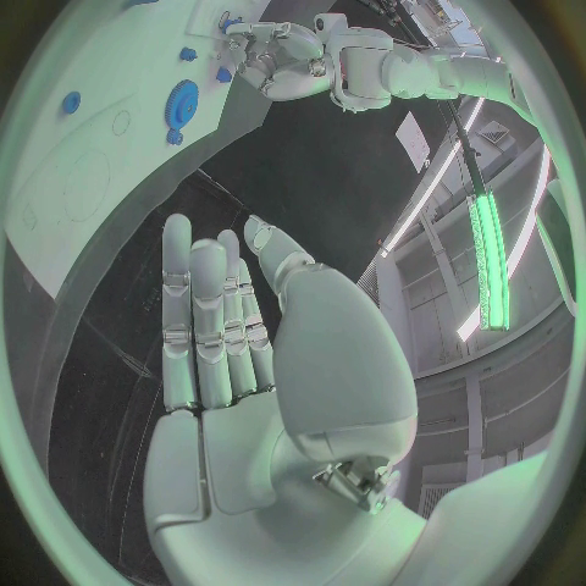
Not the pixel distance, the real one: how far is the surface at (347,267) from the surface at (208,128), in cm? Digits only.
Answer: 107.4
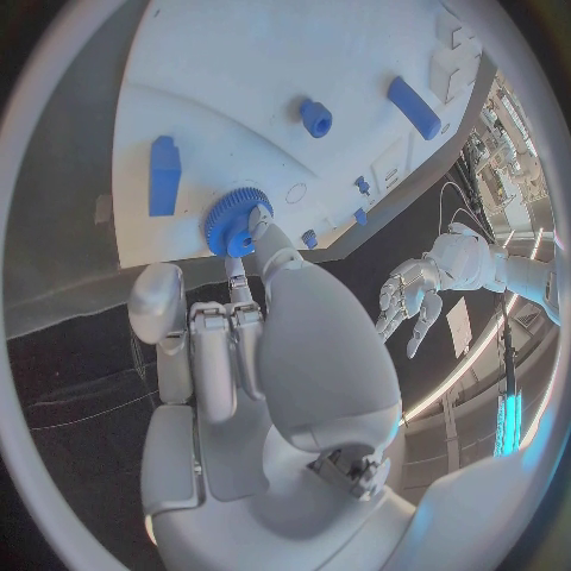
Not the pixel distance, the real one: how far is the surface at (202,133) from the surface at (326,124), in cm? Digits only.
Answer: 6.3
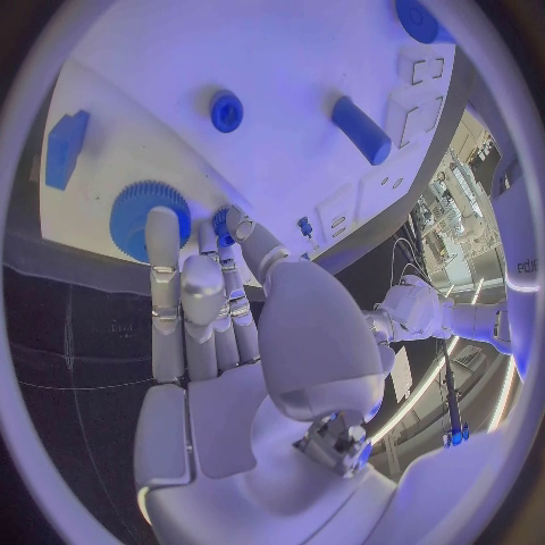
Not the pixel distance, the real one: how far is the blue disc at (226,110) from the blue gear at (143,215), in cm? Digits only.
Answer: 7.2
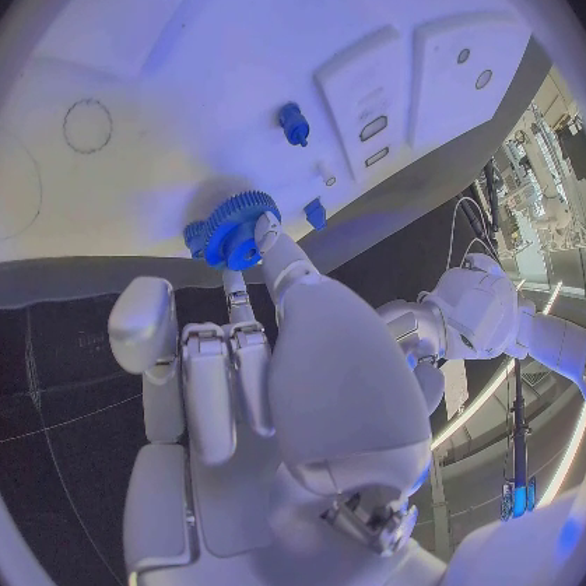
Not the pixel distance, the real one: how far is the surface at (279,109) from the surface at (200,207), in cm? Digits only.
Answer: 7.9
